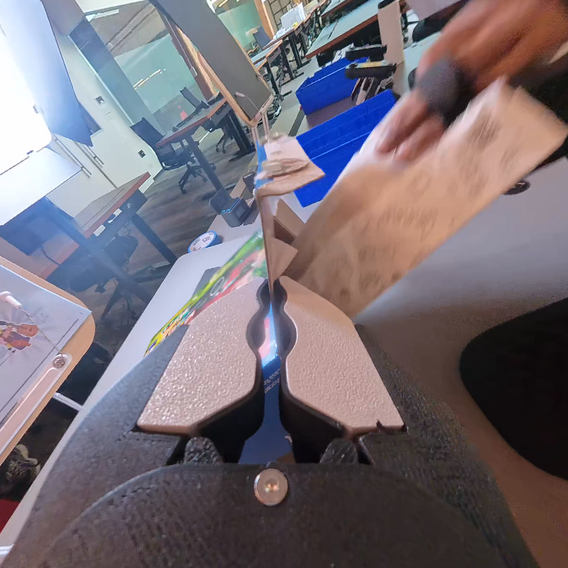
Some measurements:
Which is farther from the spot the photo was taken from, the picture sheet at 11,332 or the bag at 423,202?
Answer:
That would be the picture sheet.
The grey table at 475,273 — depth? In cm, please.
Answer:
Roughly 33.1 centimeters from the viewpoint.
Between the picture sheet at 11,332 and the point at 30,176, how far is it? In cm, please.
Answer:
About 39.4 centimeters, straight-line.
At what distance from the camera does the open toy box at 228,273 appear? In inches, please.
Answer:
About 11.9 inches from the camera.
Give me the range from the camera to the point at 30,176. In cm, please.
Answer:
That's 50.1 centimeters.
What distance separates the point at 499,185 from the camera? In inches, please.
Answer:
Around 4.9 inches.
